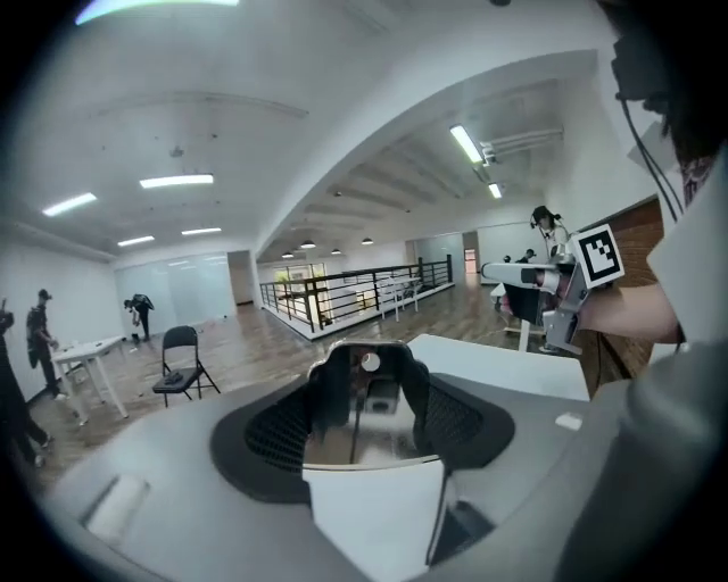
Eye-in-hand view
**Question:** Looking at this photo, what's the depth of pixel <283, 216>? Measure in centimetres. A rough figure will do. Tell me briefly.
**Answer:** The z-distance from the camera to pixel <283, 216> is 261 centimetres.

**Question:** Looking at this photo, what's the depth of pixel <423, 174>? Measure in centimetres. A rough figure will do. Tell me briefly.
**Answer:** The z-distance from the camera to pixel <423, 174> is 340 centimetres.

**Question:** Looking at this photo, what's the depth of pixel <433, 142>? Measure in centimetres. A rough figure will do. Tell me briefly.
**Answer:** The z-distance from the camera to pixel <433, 142> is 232 centimetres.

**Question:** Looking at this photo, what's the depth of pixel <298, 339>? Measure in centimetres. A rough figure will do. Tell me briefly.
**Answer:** The z-distance from the camera to pixel <298, 339> is 266 centimetres.

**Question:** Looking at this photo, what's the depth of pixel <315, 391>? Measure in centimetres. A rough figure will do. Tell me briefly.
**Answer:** The z-distance from the camera to pixel <315, 391> is 8 centimetres.

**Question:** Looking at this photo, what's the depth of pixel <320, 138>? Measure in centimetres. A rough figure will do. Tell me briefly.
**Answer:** The z-distance from the camera to pixel <320, 138> is 158 centimetres.

